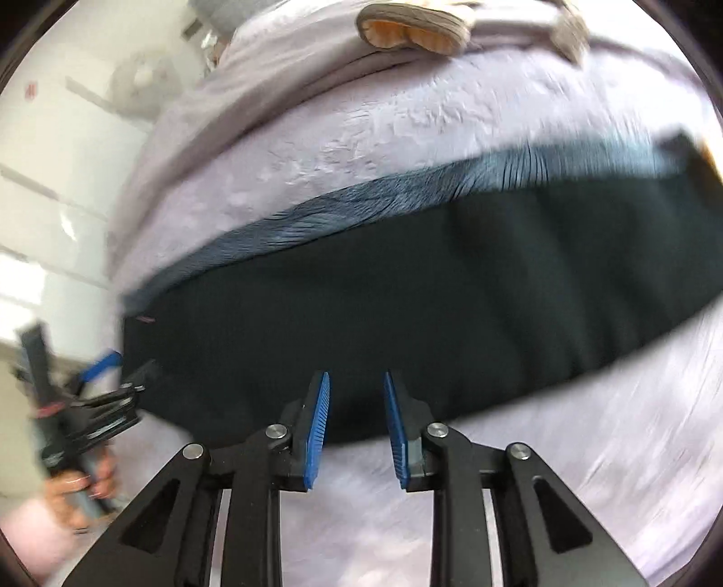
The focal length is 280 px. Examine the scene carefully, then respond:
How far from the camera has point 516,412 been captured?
15.4 cm

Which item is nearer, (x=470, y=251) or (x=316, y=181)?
(x=470, y=251)

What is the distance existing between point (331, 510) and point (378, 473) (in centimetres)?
5.7

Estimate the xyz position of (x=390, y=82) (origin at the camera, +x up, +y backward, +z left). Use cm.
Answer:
(25.6, -23.7, -3.9)

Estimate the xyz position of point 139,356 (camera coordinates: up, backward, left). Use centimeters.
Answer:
(-7.9, -34.7, 35.3)

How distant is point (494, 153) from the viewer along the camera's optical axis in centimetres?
18.4

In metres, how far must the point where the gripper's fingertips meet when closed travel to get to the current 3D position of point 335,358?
0.079

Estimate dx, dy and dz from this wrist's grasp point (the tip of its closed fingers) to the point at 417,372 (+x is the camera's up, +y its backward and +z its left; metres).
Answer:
(-0.009, -0.058, -0.042)

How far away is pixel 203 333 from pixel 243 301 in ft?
0.236

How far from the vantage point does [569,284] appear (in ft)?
0.509

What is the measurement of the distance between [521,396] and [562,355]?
4.1cm

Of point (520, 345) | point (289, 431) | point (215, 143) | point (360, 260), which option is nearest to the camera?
point (289, 431)

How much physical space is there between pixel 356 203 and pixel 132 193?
1.907ft

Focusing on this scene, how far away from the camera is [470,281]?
0.189m

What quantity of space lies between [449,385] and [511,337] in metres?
0.055

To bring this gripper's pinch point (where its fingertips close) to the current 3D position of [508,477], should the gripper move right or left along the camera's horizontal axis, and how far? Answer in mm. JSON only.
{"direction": "right", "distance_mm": 41}

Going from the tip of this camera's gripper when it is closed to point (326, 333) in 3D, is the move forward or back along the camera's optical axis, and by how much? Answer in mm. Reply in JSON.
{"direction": "forward", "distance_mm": 86}

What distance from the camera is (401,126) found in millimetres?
227

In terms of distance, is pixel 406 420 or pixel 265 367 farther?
pixel 265 367

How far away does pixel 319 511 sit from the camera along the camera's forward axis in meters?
0.188

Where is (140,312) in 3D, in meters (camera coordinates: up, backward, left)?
(-0.009, -0.376, 0.374)

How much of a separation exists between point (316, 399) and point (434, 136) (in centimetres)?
23.3

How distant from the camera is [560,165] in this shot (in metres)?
0.161

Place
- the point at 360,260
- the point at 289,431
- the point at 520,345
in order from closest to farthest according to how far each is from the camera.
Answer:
the point at 289,431
the point at 520,345
the point at 360,260

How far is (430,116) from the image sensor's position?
21.7 centimetres

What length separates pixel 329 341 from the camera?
0.698ft
